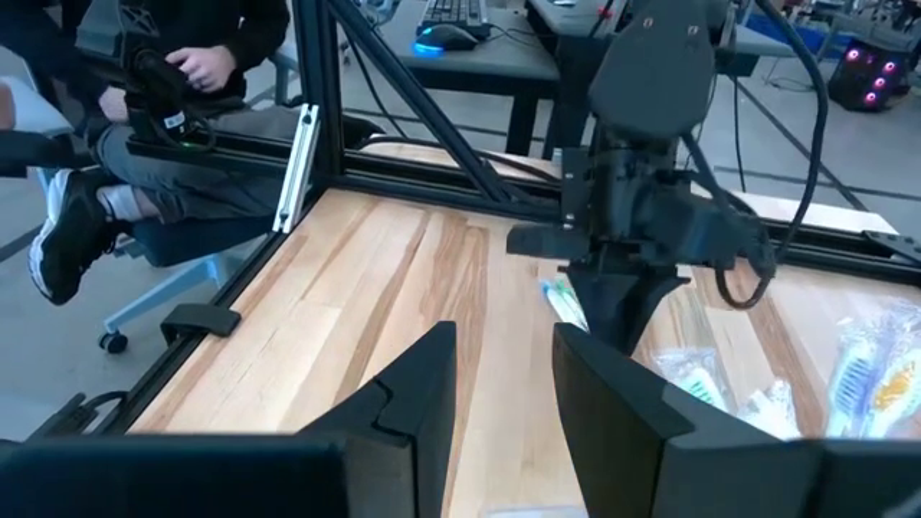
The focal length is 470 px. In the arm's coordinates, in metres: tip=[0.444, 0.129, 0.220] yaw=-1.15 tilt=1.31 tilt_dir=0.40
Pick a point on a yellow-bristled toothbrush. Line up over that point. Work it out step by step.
Yellow-bristled toothbrush: at (897, 394)
Spot straight below the gripper: below the image
Error right in the image ≈ 0.175 m
Error up in the image ≈ 0.044 m
Image right, in the arm's axes = (cos(yaw), sin(yaw)) = (cos(-1.15), sin(-1.15)) = (0.408, -0.913)
Image up, in the arm's axes = (-sin(yaw), cos(yaw)) = (0.913, 0.408)
Move = error right × image right + error up × image up = 0.175 × (0.408, -0.913) + 0.044 × (0.913, 0.408) = (0.112, -0.142) m
New position = tip + move = (0.444, 0.129) + (0.112, -0.142) = (0.556, -0.013) m
Length of the move = √(0.112² + (-0.142)²) = 0.181 m
Lined up already (within 0.02 m)? 0.181 ≥ 0.02, so no
